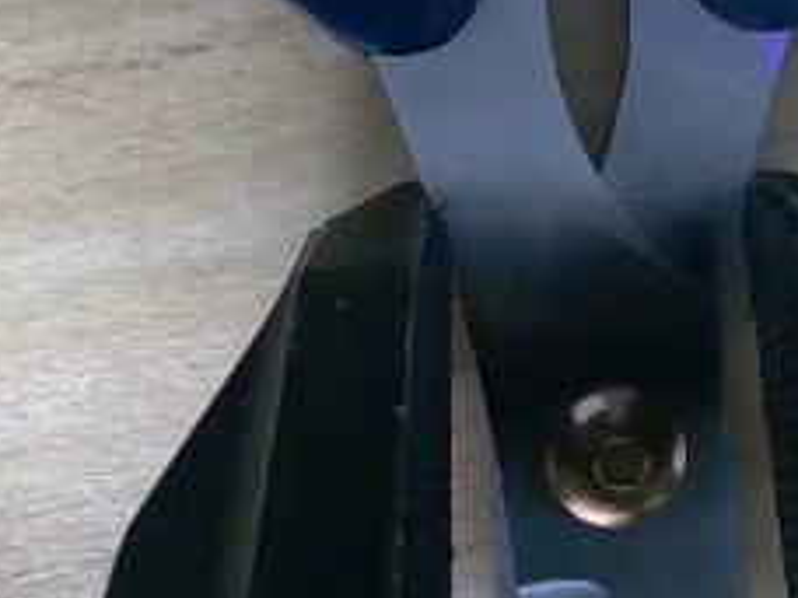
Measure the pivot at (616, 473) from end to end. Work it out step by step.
Actual span ≈ 1.0 cm
Edge pixels: (616, 386), (616, 526)
Span in the image = 526 − 386 = 140 px
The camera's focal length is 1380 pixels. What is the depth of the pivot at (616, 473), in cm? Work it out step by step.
Depth = focal length × actual span ÷ span in the image = 1380 × 1.0 ÷ 140 = 9.9 cm
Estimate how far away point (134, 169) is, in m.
0.107
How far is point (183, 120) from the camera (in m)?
0.107
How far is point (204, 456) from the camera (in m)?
0.070
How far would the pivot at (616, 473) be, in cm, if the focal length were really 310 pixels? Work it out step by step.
Depth = focal length × actual span ÷ span in the image = 310 × 1.0 ÷ 140 = 2.2 cm
